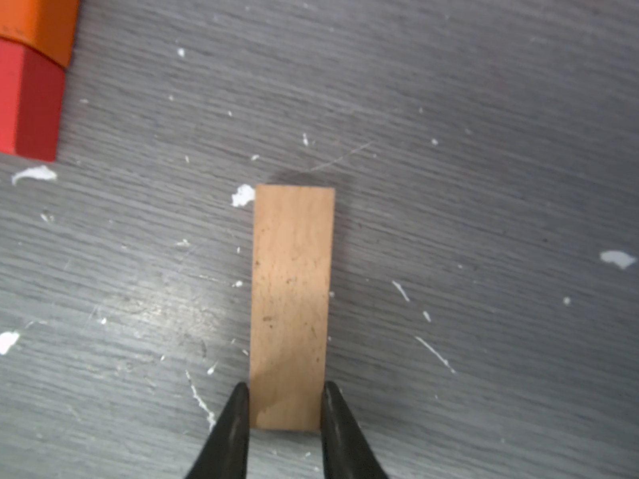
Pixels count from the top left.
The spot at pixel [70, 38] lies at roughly 7.7 cm from the camera.
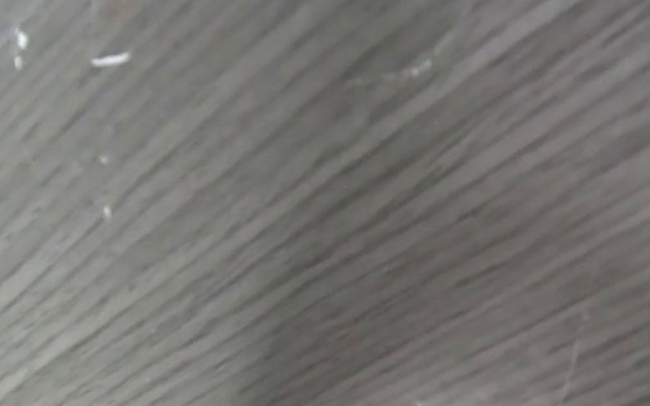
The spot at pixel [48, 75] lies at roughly 10.7 cm from the camera.
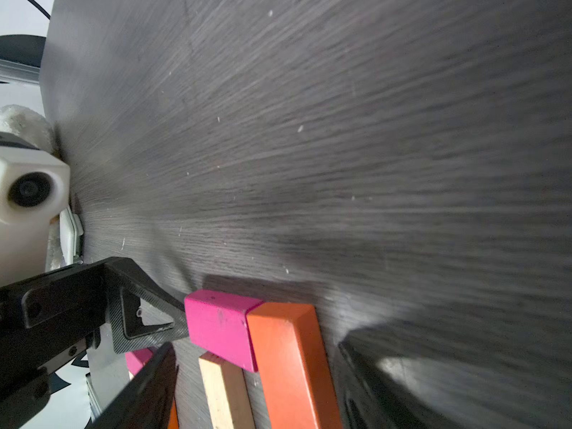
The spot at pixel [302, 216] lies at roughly 10.1 cm from the camera.
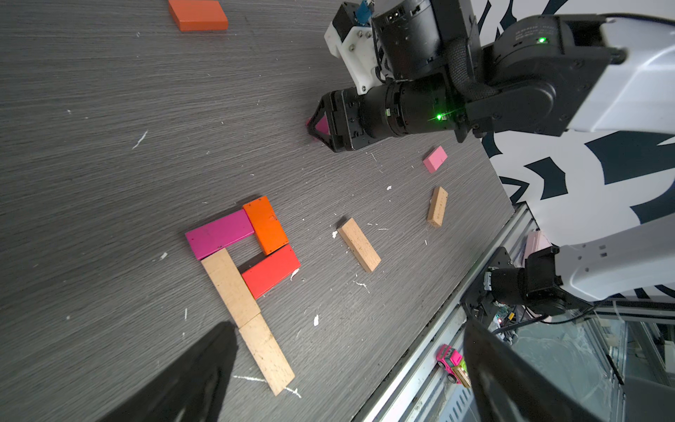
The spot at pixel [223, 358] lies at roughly 8.9 cm from the camera.
